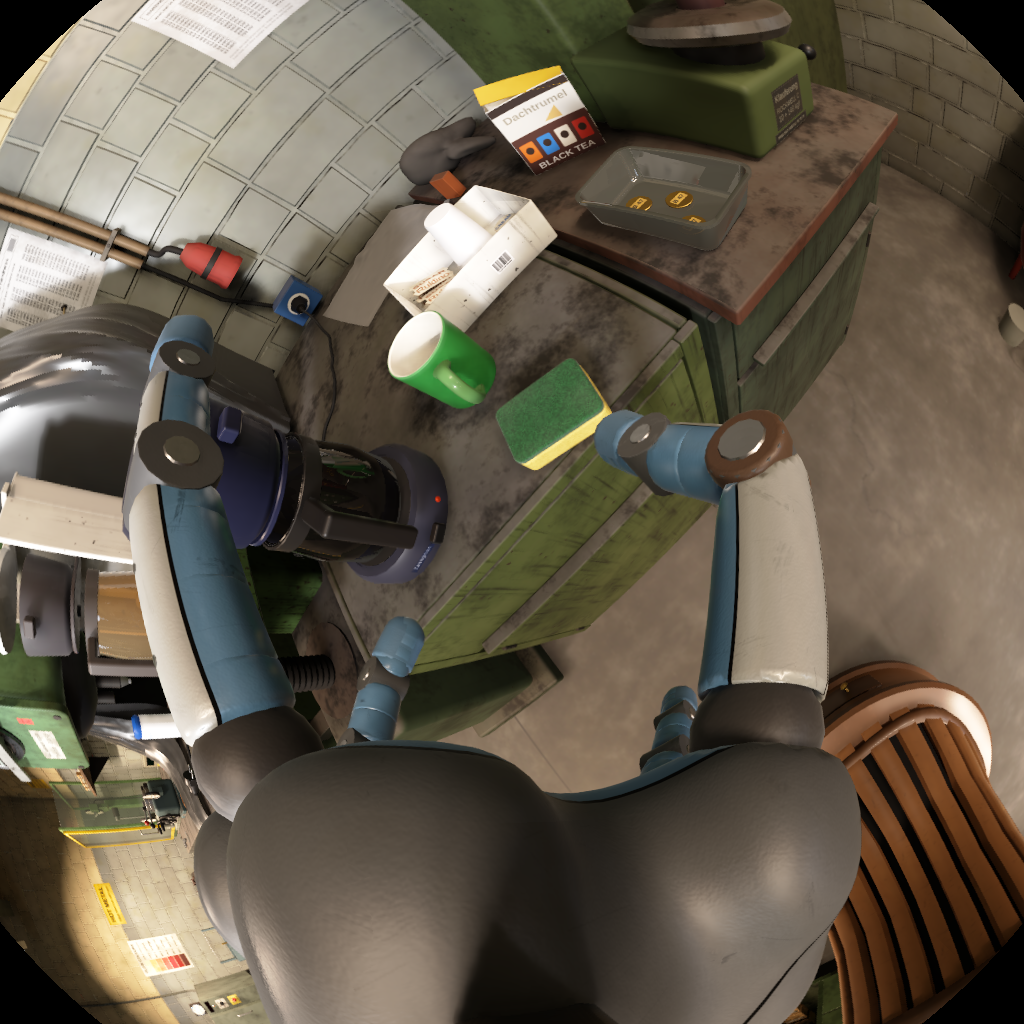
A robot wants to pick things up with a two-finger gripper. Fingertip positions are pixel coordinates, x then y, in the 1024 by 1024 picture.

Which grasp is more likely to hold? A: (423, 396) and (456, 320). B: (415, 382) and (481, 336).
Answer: A

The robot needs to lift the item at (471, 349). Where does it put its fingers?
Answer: [[426, 397], [458, 320]]

